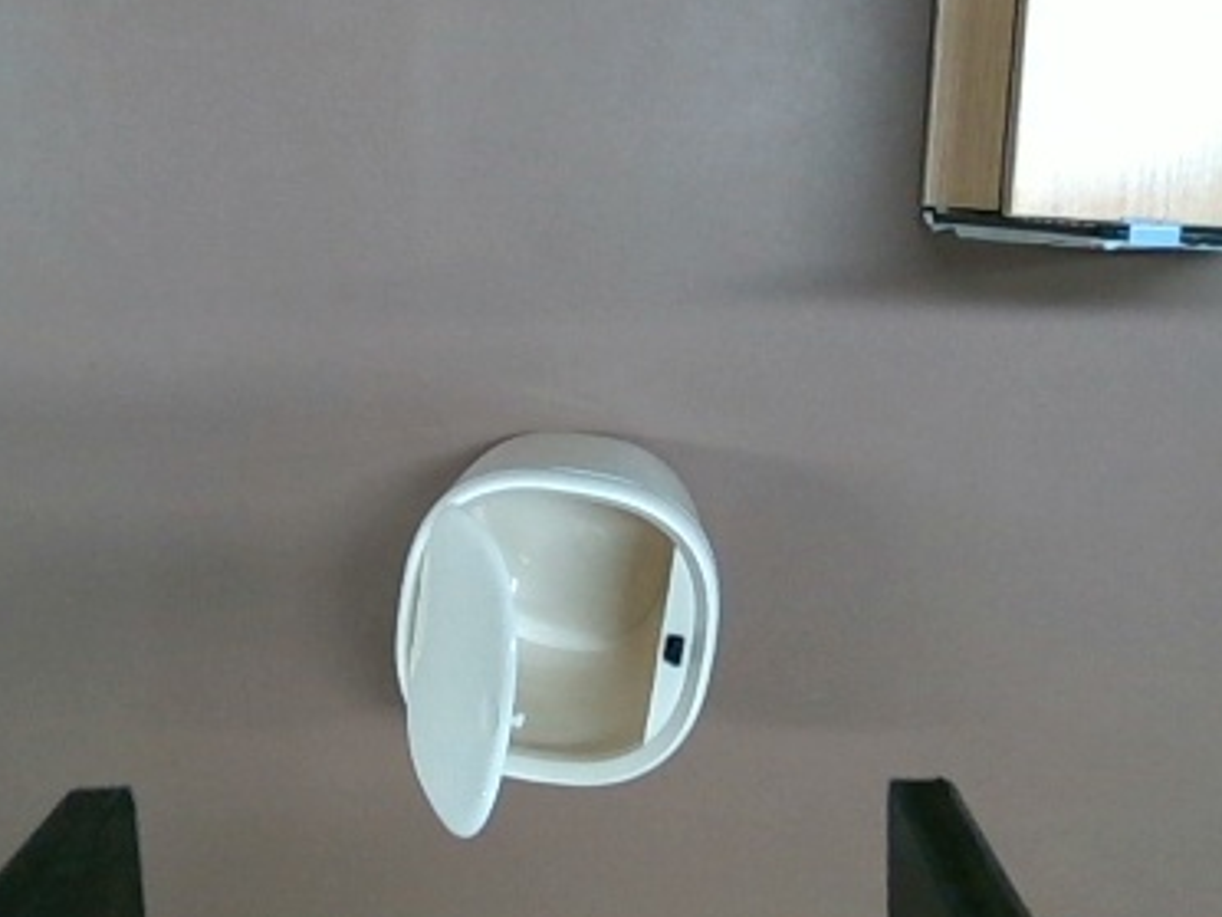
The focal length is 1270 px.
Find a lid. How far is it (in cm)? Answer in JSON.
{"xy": [464, 662], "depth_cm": 51.2}
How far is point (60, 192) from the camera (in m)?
0.650
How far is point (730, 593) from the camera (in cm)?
66.3
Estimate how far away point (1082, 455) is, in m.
0.650
